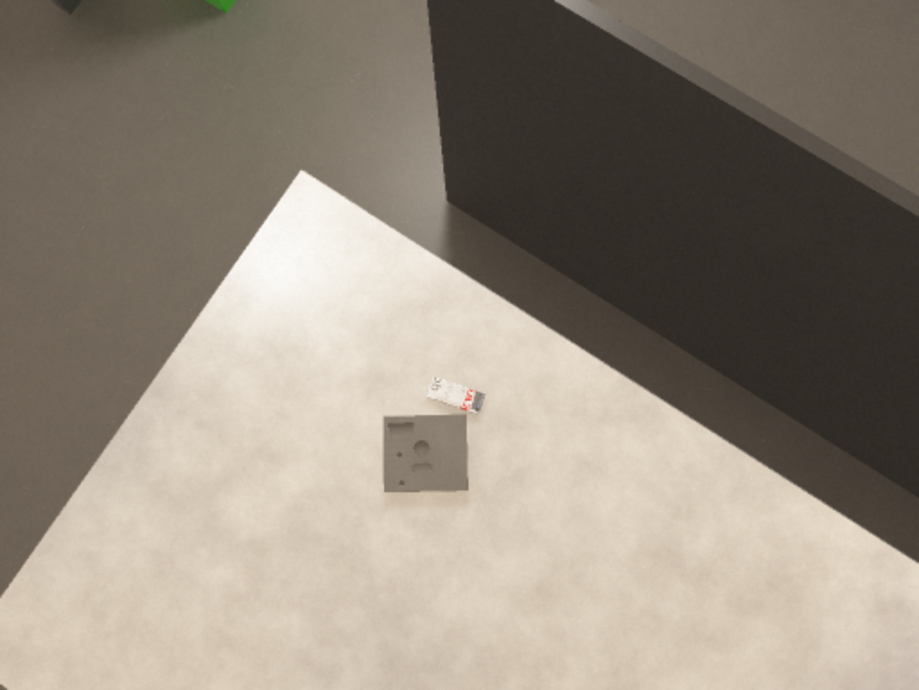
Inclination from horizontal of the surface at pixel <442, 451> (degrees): 0 degrees
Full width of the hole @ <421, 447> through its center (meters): 0.018 m
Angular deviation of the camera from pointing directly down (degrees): 7 degrees
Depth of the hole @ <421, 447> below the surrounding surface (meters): 0.008 m
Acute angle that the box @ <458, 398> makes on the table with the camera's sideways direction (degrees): 18 degrees
